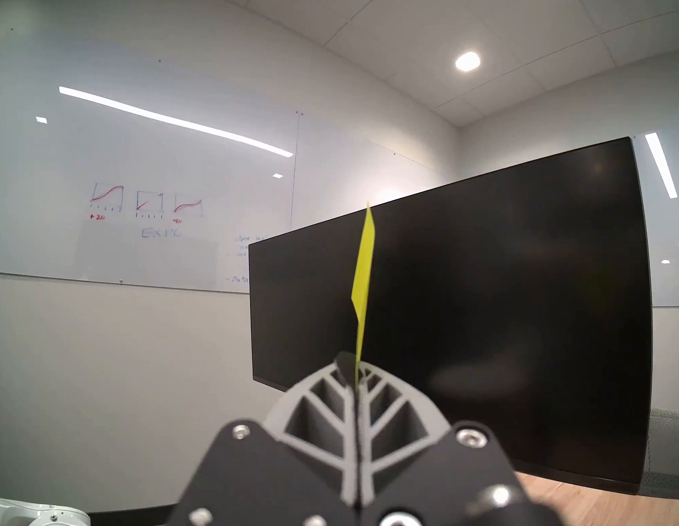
Operator: From the camera's point of view, is the spot at pixel (444,385) more than 20 centimetres away?
(A) Yes (B) No
Robot: (A)
Operator: From the camera's point of view, is the spot at pixel (612,314) more than 56 centimetres away?
(A) Yes (B) No
Robot: (B)
Operator: From the camera's point of view, is the spot at pixel (73,141) more than 88 centimetres away?
(A) No (B) Yes
Robot: (B)
Operator: From the camera's point of view, is the spot at pixel (389,104) more than 500 centimetres away?
(A) No (B) Yes
Robot: (A)
Operator: From the camera's point of view, is the spot at pixel (148,491) more than 90 centimetres away?
(A) No (B) Yes
Robot: (B)
Operator: From the camera's point of view, is the spot at pixel (415,11) more than 100 centimetres away?
(A) Yes (B) No
Robot: (A)
